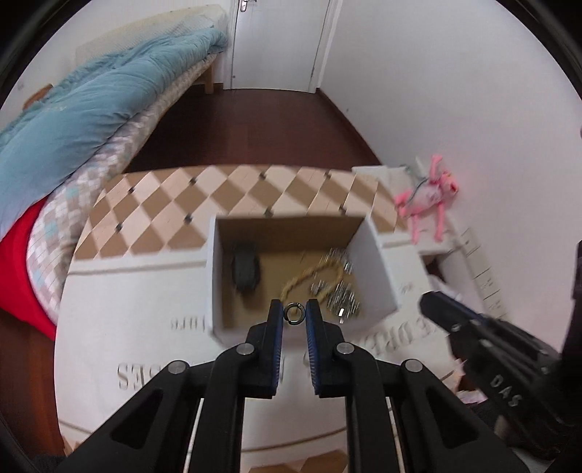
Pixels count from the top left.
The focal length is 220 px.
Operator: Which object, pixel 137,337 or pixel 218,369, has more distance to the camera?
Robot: pixel 137,337
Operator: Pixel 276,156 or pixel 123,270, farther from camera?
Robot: pixel 276,156
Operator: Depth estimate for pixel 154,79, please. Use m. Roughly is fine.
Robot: approx. 0.44 metres
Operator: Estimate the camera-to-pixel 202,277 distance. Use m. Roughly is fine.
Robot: approx. 0.25 metres
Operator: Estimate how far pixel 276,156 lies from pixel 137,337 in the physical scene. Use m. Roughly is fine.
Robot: approx. 1.14 metres
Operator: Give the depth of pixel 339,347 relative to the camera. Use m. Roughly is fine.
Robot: approx. 0.07 metres
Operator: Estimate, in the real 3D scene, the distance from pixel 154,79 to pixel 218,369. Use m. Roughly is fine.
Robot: approx. 0.78 metres
